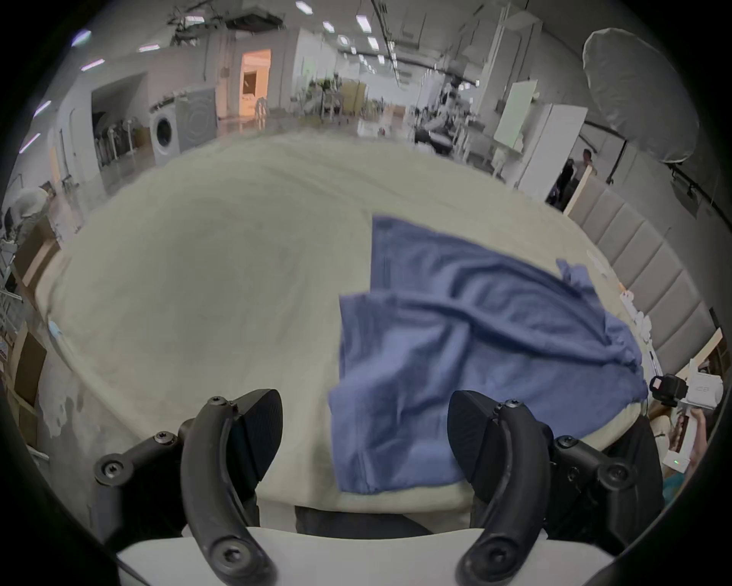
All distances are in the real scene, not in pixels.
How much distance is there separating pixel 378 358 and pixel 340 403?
0.047 meters

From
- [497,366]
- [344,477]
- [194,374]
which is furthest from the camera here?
[497,366]

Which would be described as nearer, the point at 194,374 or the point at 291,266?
the point at 194,374

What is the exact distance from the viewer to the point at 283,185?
337 millimetres

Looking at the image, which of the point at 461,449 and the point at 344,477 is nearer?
the point at 461,449

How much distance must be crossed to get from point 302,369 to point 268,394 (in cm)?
7.0

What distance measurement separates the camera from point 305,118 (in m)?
4.135

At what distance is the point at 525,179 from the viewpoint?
8.088ft

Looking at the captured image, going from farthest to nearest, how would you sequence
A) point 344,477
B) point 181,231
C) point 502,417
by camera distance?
point 181,231 → point 344,477 → point 502,417

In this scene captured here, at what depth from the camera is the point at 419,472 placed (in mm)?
117

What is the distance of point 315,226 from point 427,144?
3.883 m

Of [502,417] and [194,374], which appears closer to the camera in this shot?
[502,417]

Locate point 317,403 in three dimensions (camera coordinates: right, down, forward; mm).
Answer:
(-35, 78, 140)

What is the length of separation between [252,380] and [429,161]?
2.705 ft

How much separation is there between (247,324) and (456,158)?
4454 mm

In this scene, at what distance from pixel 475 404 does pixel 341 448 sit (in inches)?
3.63

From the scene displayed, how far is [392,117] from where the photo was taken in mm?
4976

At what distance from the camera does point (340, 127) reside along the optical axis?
3683 mm

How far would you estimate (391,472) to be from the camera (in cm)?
11.4

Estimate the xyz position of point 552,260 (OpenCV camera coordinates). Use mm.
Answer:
(441, -80, 388)

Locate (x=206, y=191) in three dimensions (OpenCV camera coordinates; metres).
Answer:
(-0.296, -0.189, 0.301)

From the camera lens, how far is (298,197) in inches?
12.41

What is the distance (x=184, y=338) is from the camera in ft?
0.473
